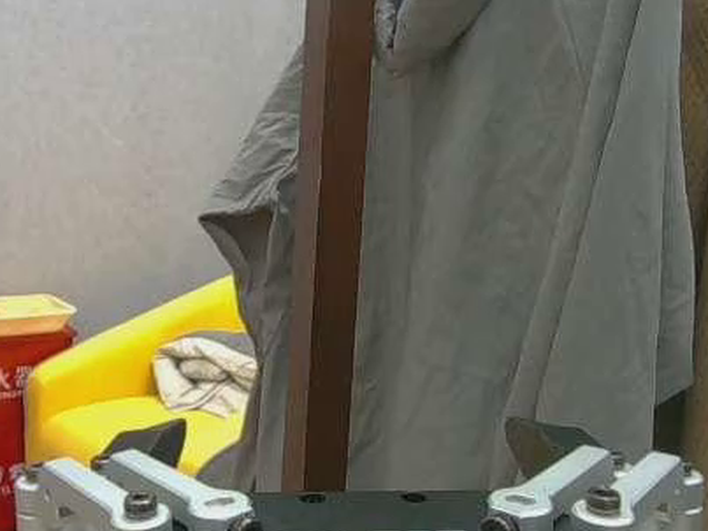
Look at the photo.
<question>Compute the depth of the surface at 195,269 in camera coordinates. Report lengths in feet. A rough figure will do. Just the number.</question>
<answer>8</answer>
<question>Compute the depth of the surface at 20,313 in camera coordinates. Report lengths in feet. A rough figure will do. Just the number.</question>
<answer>6</answer>
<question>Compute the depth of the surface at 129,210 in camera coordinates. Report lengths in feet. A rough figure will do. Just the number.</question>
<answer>7</answer>
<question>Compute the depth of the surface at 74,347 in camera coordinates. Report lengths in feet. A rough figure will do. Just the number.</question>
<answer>6</answer>
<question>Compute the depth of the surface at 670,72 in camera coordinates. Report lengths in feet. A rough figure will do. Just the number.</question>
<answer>1</answer>
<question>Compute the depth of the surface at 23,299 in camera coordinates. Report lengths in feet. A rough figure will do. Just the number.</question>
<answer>6</answer>
